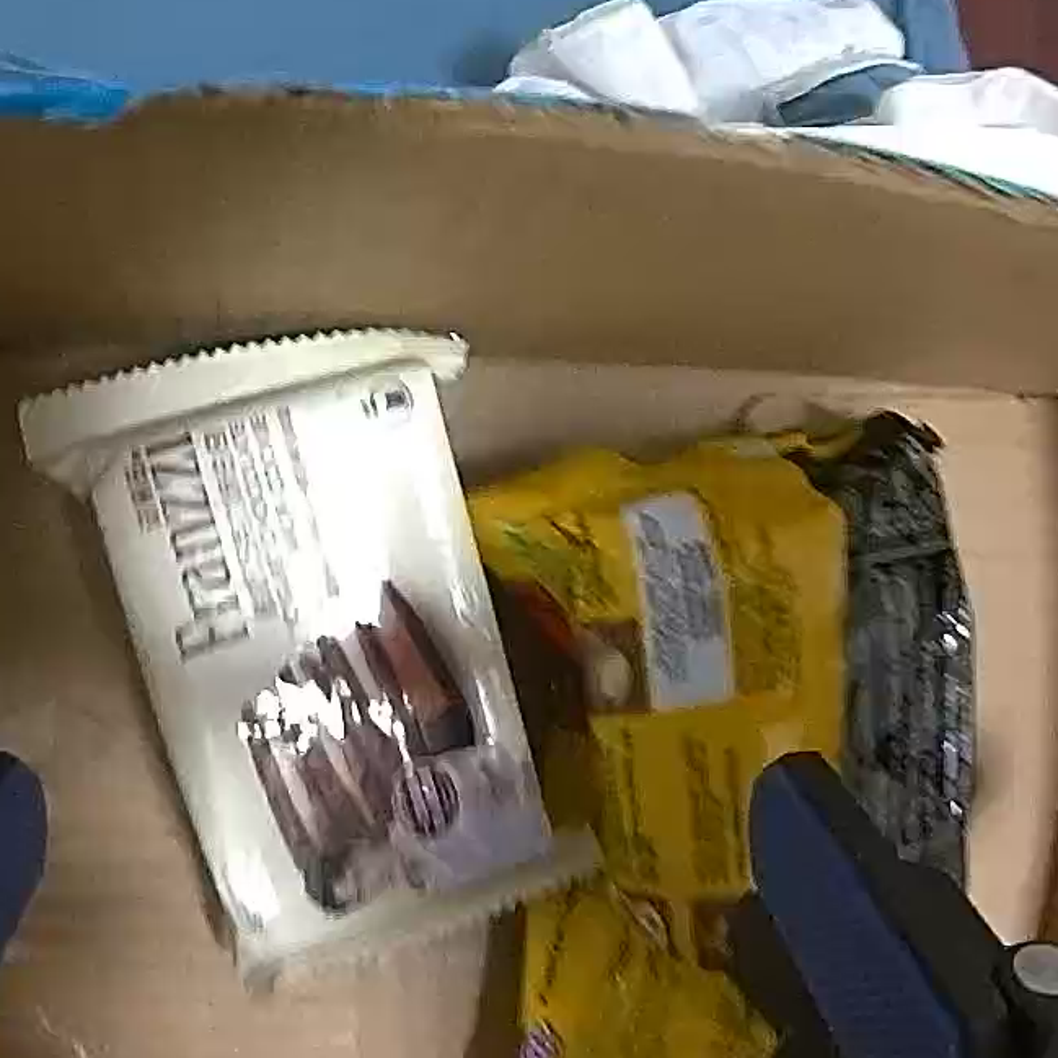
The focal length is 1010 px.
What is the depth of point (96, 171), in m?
0.11
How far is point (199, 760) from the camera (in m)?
0.17
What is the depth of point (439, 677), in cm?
17.7
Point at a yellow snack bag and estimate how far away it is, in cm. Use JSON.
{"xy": [625, 1027], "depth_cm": 18.2}
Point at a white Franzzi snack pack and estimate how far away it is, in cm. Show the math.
Pixel: (281, 512)
Opposite edges: (231, 347), (395, 940)
Span in the image = sqrt((395 - 231)**2 + (940 - 347)**2) = 615 px
Actual span ~ 11.2 cm
Depth = focal length * actual span / span in the image = 1010 * 11.2 / 615 = 18.4 cm
